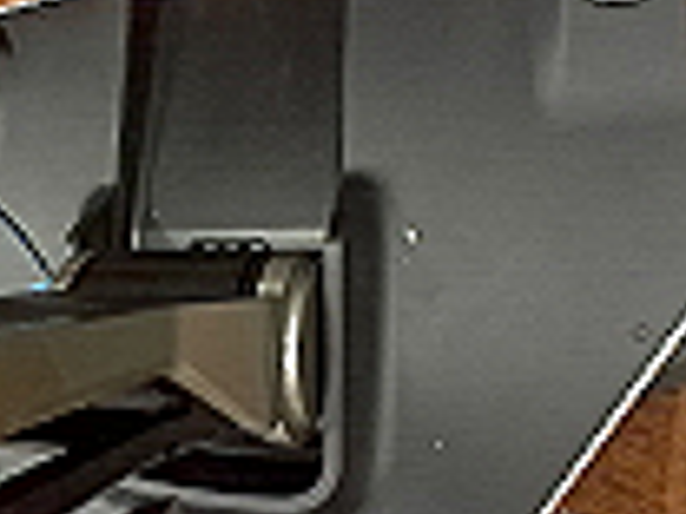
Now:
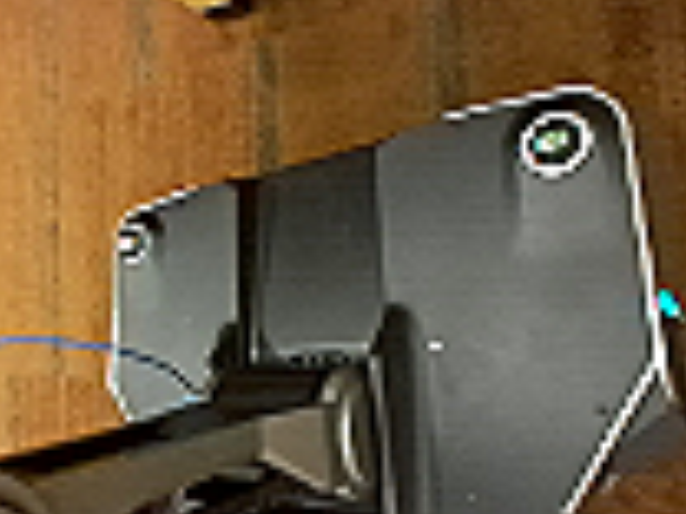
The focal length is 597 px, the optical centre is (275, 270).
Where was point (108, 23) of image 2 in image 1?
out of view
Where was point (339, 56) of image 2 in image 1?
out of view
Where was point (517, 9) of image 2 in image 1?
out of view
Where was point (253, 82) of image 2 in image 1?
out of view
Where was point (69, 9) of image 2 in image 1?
out of view
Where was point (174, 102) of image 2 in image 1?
out of view
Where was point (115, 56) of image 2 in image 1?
out of view
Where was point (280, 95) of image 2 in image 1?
out of view
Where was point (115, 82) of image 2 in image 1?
out of view
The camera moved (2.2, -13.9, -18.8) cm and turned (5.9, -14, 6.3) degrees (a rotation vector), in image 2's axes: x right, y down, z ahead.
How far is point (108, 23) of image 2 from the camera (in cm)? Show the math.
Same point in image 1: out of view, so can't triangulate
Estimated depth ≈ 126.5 cm
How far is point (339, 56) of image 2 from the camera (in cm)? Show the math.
Same point in image 1: out of view, so can't triangulate
Estimated depth ≈ 94.9 cm
